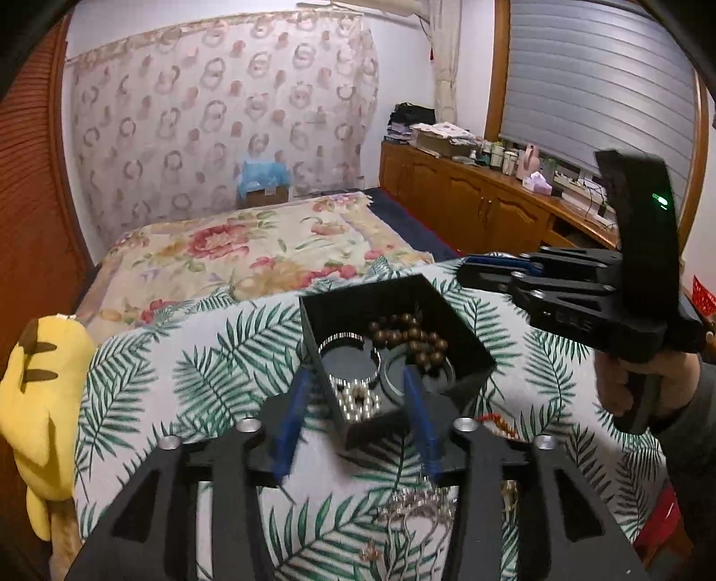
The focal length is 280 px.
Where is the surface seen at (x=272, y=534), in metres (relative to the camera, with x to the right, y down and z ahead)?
(-0.059, 0.160, 0.135)

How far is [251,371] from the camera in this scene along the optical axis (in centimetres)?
24.0

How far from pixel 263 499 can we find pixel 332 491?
5.2 cm

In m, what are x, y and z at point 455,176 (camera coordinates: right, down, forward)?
(0.596, -0.778, 1.478)

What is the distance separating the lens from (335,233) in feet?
3.56

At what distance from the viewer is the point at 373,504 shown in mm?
159

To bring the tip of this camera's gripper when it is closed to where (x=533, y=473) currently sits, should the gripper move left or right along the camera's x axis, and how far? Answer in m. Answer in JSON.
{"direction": "right", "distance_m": 0.048}

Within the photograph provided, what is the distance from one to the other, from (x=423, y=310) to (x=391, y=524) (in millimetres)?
204

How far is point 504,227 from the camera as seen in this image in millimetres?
1274

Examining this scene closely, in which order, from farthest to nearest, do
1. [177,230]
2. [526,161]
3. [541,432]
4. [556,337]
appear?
1. [526,161]
2. [177,230]
3. [556,337]
4. [541,432]

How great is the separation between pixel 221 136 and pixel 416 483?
6.774 ft

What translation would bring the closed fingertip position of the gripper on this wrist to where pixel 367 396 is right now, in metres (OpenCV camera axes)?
(0.008, 0.040, 0.085)

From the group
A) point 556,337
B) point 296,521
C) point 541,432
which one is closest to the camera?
point 296,521

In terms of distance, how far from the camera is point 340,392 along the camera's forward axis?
0.21 meters

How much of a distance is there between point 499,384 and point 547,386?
65 millimetres

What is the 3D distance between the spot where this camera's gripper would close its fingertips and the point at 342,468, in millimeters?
103

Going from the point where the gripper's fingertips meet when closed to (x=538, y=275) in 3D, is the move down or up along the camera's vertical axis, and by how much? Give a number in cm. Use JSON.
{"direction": "up", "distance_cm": 5.5}

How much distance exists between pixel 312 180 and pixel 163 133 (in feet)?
3.97

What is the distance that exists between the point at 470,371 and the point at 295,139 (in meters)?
2.03

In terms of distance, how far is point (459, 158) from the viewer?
1.47 m

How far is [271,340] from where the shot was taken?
0.890 feet

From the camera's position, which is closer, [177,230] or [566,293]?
[566,293]

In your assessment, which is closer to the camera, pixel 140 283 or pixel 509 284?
pixel 509 284

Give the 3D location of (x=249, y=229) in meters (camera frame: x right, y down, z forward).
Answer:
(-0.462, -0.321, 1.080)

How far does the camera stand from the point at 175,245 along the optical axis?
0.95 meters

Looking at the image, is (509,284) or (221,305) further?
(221,305)

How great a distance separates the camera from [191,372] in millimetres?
230
